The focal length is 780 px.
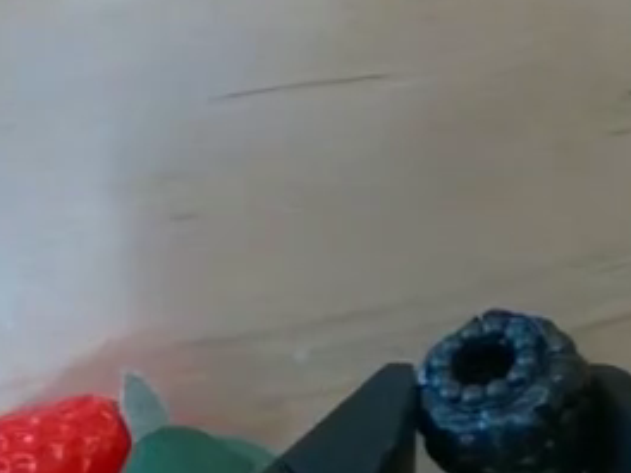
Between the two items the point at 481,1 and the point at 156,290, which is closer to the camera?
the point at 481,1

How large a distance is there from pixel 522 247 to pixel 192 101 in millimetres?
51

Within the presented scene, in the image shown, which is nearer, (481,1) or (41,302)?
(481,1)

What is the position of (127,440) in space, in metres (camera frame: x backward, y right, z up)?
(-0.109, -0.025, -0.028)

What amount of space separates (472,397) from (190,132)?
0.182ft

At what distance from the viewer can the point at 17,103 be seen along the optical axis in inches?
4.75

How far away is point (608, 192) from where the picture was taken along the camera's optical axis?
0.104 m

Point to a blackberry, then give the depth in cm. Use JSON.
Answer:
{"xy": [503, 414], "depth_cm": 9.0}

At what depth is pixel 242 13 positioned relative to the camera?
11.0cm

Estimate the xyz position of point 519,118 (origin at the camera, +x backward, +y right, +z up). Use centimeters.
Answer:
(-10.5, 2.8, 1.6)

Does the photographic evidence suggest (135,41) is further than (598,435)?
Yes

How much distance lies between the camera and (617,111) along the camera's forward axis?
0.101 meters

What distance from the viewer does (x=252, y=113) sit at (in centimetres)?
11.3

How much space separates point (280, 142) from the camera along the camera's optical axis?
114mm

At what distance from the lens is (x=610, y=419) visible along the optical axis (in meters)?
0.087

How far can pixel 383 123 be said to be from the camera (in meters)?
0.110

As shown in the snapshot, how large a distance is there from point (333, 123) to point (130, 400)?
0.169 feet

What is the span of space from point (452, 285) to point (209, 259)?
3.7 centimetres
